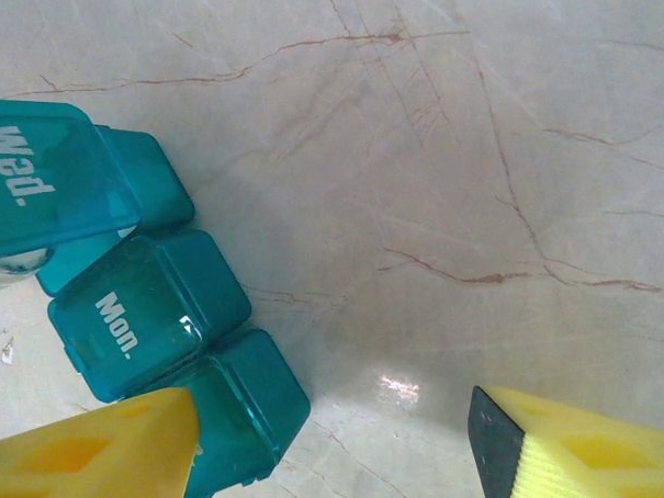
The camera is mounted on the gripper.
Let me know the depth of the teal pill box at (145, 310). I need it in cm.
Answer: Close to 9.4 cm.
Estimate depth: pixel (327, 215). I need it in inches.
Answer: About 3.9 in.
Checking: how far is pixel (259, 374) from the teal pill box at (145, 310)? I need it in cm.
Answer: About 2.9 cm.
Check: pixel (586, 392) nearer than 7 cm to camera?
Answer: no
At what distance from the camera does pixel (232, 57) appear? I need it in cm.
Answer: Looks like 10.0 cm.
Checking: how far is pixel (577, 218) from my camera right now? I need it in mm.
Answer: Looks like 83 mm.
